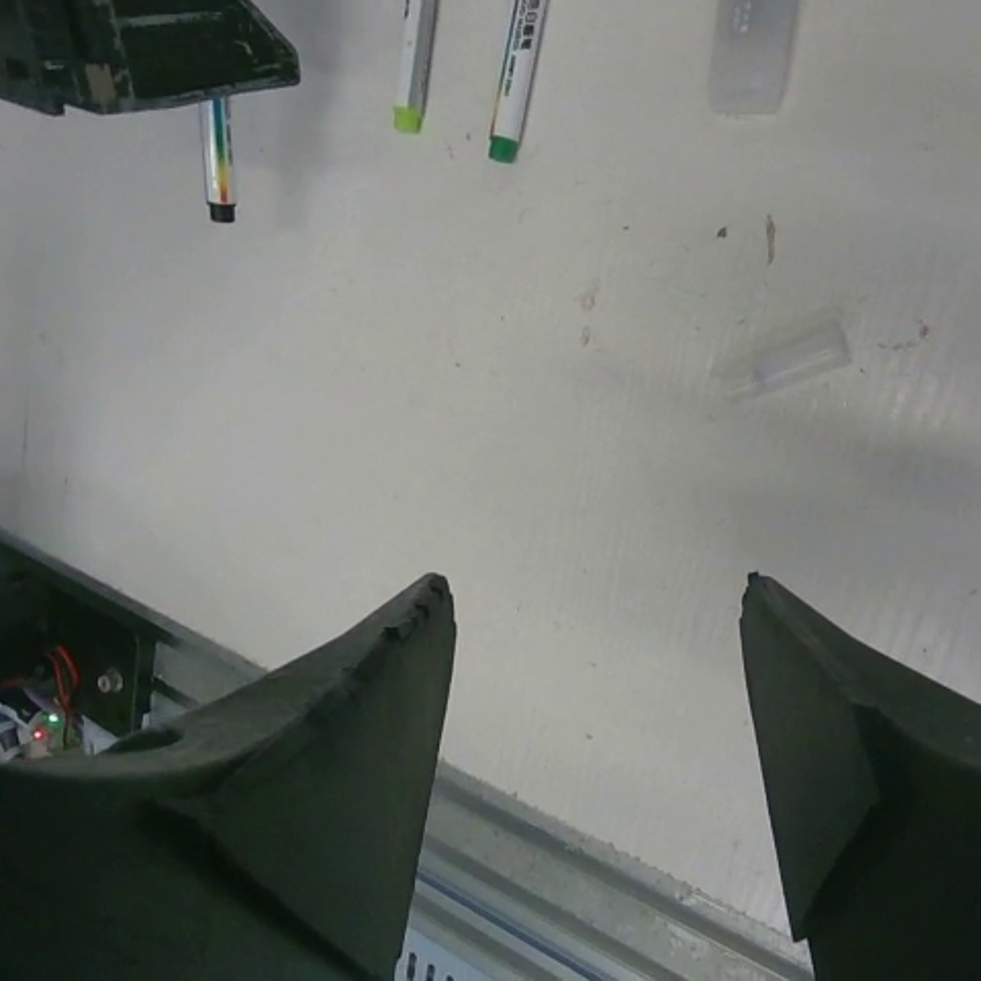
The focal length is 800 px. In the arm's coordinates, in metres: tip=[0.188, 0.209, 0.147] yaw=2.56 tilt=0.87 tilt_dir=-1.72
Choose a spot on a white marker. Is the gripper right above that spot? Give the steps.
White marker: pixel (524, 45)
Where the gripper would land: (775, 510)
Offset right in the image ~ -0.091 m
Offset up in the image ~ 0.160 m
Image right, in the arm's axes = (cos(yaw), sin(yaw)) = (cos(2.56), sin(2.56)) = (-0.836, 0.549)
Image up, in the arm's axes = (-sin(yaw), cos(yaw)) = (-0.549, -0.836)
Move = offset right * image right + offset up * image up = -0.091 * (-0.836, 0.549) + 0.160 * (-0.549, -0.836) = (-0.012, -0.184) m
Target = tip + move = (0.188, 0.209) + (-0.012, -0.184) = (0.176, 0.025) m
Distance to move = sqrt((-0.012)**2 + (-0.184)**2) = 0.184 m
Lined up (within 0.02 m)? 0.184 >= 0.02, so no
